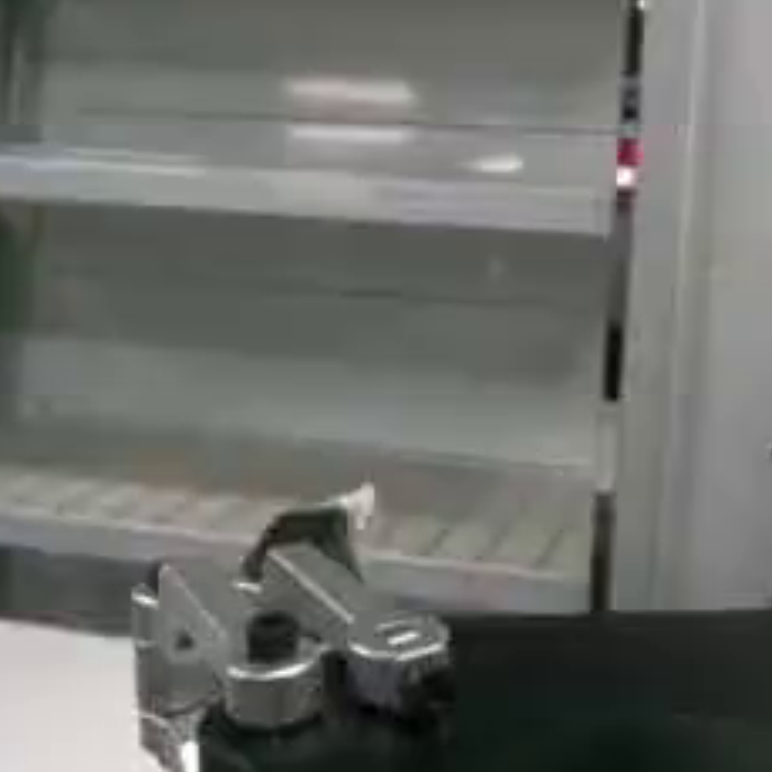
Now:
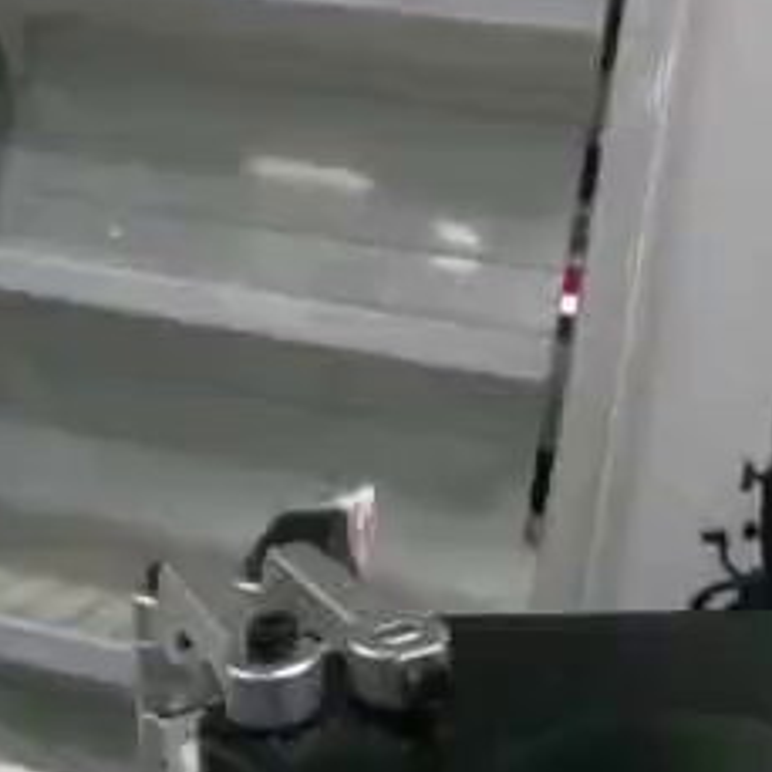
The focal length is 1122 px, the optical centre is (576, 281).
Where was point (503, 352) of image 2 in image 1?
[565, 217]
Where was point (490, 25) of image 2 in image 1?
out of view
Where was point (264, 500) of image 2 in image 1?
[341, 391]
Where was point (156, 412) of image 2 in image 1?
[225, 315]
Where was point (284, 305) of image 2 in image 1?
[339, 184]
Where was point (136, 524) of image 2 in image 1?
[218, 427]
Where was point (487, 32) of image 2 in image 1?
out of view
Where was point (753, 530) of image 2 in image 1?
out of view
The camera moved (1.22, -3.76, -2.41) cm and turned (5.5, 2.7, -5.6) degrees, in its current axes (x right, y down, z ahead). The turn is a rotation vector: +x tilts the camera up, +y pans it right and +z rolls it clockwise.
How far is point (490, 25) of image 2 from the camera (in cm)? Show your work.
Match in image 1: out of view, so can't triangulate
Estimated depth ≈ 113.3 cm
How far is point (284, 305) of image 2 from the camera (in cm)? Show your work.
Match in image 1: (339, 184)
Lens distortion: small
Without the rotation = (339, 184) rotated by (-5.5, -2.7, 5.6) degrees = (290, 266)
Disparity in y = 266 - 305 = -39 px
Pixels from centre = 266 - 281 = -15 px
Depth = (focal length * move down - pixels from centre * move ahead) / disparity = (1122 * (-3.76) - (-15) * (-2.41)) / (-39) = (-4218.72 - 36.15) / (-39) = -4254.87 / (-39) = 109.1 cm
